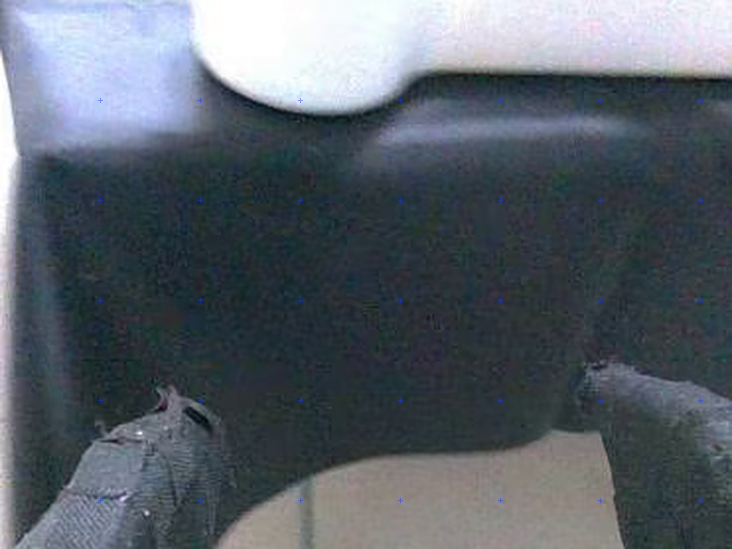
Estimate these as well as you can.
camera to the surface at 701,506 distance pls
0.074 m
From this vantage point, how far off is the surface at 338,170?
0.227 m
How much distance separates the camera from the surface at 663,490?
0.082 m
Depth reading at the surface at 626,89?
0.263 m
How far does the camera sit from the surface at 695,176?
0.262 m
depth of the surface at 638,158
0.252 m
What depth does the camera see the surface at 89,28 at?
0.248 m
